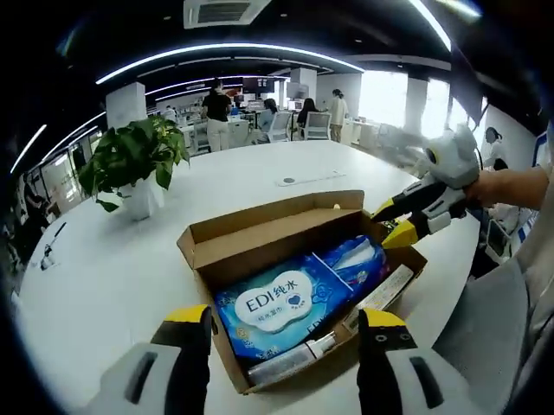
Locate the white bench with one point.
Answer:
[104,277]

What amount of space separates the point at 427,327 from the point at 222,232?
42.8cm

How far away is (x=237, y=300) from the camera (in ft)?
0.746

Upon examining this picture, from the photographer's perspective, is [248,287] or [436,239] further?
[436,239]

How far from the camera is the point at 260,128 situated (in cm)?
255.7

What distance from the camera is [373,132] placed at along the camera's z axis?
12.123 ft

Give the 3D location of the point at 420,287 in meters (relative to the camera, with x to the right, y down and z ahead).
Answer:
(0.262, 0.121, 0.269)

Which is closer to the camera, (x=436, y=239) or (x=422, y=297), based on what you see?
(x=422, y=297)

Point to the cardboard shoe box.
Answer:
(260,238)

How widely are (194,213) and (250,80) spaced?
3.062 m

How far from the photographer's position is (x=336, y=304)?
0.719ft

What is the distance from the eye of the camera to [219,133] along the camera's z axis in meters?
2.332

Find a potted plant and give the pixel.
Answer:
(134, 160)

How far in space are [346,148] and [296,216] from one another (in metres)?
0.914

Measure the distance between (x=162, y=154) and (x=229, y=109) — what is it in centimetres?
247.8

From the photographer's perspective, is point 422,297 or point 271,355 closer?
point 271,355

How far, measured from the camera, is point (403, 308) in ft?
0.789

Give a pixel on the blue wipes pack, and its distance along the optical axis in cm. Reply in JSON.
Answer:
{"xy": [277, 303], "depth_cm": 22.3}

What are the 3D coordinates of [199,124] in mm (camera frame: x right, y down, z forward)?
(-1369, -1612, 2337)

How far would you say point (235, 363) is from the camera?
0.140m

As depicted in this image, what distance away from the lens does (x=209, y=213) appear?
45.1 centimetres
